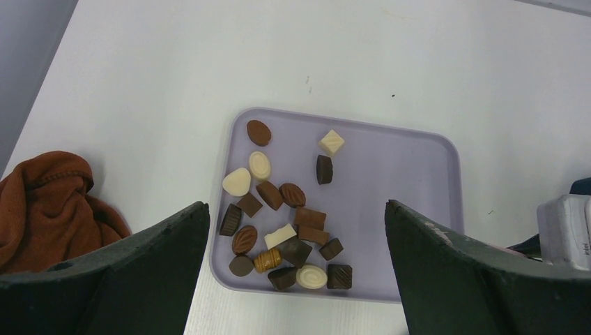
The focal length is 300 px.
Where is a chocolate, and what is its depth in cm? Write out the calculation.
Pixel: (292, 193)
Edges: (287, 183), (298, 206)
Apparent size = √((298 - 287)² + (206 - 183)²) = 25 px
Real size ≈ 3.0 cm
Distance from the camera = focal length × real size / apparent size = 300 × 3.0 / 25 = 36.0 cm
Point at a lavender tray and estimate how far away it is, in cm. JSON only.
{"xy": [394, 163], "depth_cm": 40.3}
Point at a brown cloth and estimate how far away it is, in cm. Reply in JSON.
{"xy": [58, 223], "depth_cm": 28.0}
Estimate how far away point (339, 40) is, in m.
0.45
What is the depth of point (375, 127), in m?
0.41
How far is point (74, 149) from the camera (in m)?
0.35
